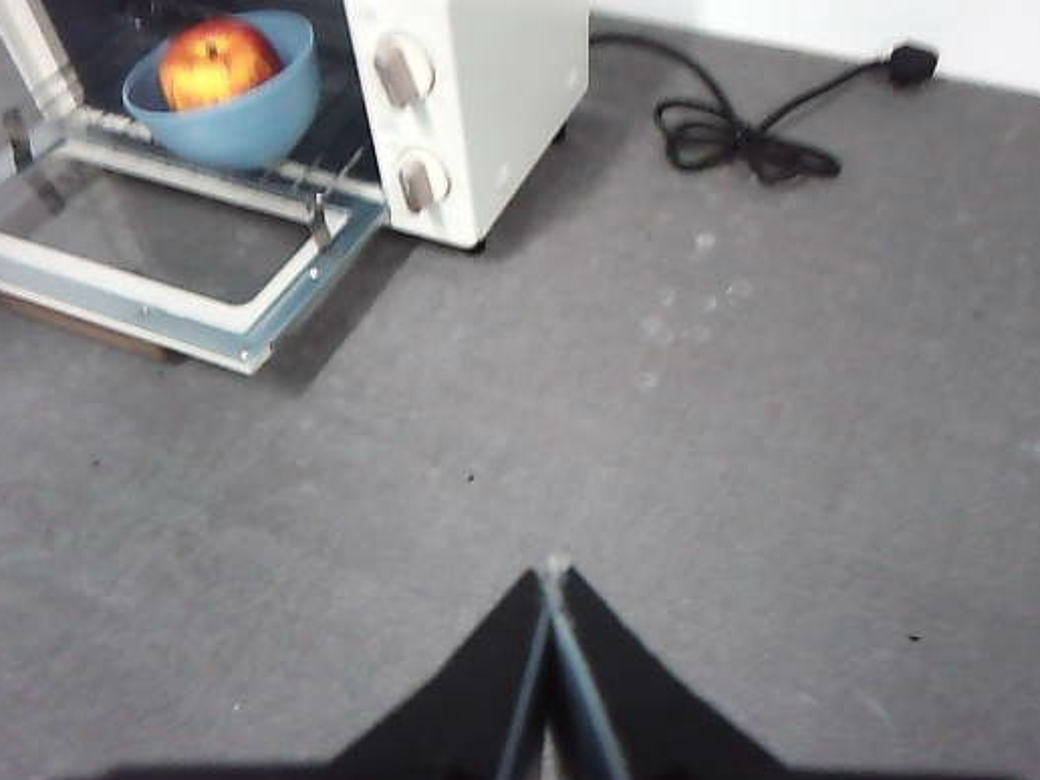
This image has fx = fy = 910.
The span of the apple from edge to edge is 2.6 inches.
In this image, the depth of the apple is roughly 20.9 inches.
